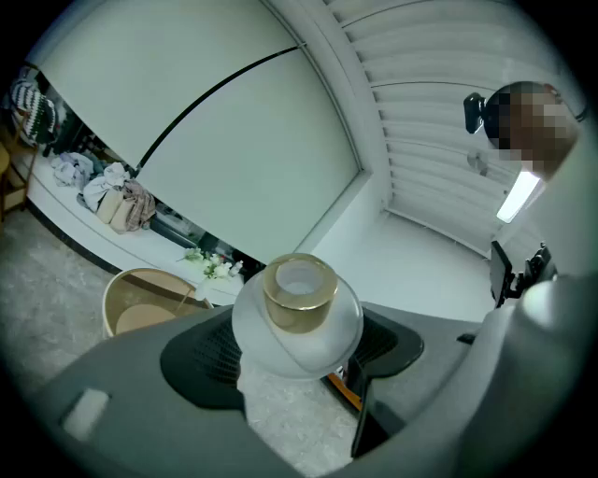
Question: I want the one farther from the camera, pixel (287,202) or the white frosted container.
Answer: pixel (287,202)

